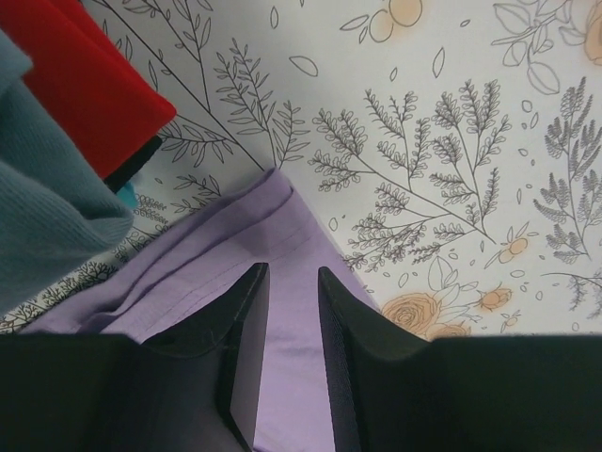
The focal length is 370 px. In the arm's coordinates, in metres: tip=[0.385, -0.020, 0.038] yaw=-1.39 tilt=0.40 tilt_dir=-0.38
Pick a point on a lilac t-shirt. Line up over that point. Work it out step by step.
Lilac t-shirt: at (264, 223)
Going straight down, the gripper lands at: (281, 247)
Offset right in the picture ≈ -0.007 m
Offset up in the picture ≈ 0.012 m
Picture right, in the arm's axes = (cos(yaw), sin(yaw)) = (cos(-1.39), sin(-1.39)) = (0.180, -0.984)
Picture up, in the arm's axes = (-sin(yaw), cos(yaw)) = (0.984, 0.180)
Move = offset right * picture right + offset up * picture up = -0.007 * (0.180, -0.984) + 0.012 * (0.984, 0.180) = (0.011, 0.009) m
Target = tip + move = (0.385, -0.020) + (0.011, 0.009) = (0.396, -0.011) m
Distance to move = sqrt(0.011^2 + 0.009^2) = 0.014 m
Lined up to begin with (within 0.02 m)? 0.014 < 0.02, so yes
